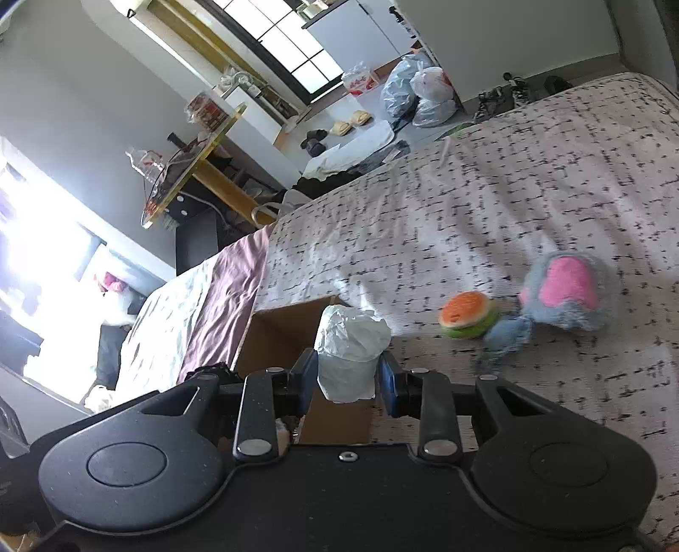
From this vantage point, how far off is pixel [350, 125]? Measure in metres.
1.93 m
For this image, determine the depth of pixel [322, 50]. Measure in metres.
2.44 m
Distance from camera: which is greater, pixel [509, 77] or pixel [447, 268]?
pixel [509, 77]
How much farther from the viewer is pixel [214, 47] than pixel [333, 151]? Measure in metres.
0.41 m
